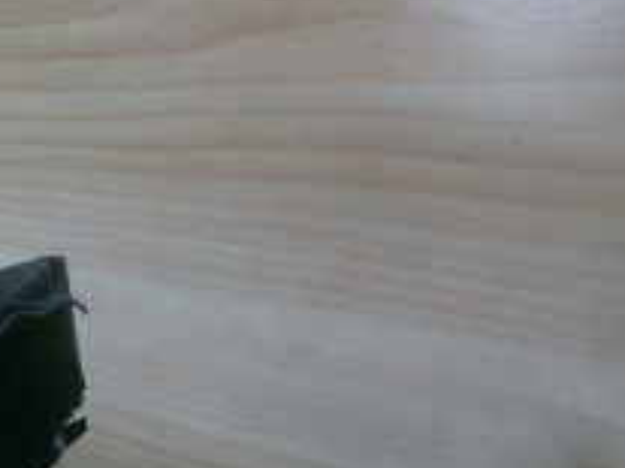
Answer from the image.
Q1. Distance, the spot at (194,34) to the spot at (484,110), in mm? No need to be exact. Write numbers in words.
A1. Seventy-seven millimetres.

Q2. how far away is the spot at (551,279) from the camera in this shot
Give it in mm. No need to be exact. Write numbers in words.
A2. One hundred thirty-two millimetres.

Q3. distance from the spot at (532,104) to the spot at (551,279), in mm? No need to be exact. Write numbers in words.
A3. Forty-seven millimetres.

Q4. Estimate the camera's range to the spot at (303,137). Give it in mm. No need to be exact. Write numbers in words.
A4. One hundred fifty-four millimetres.

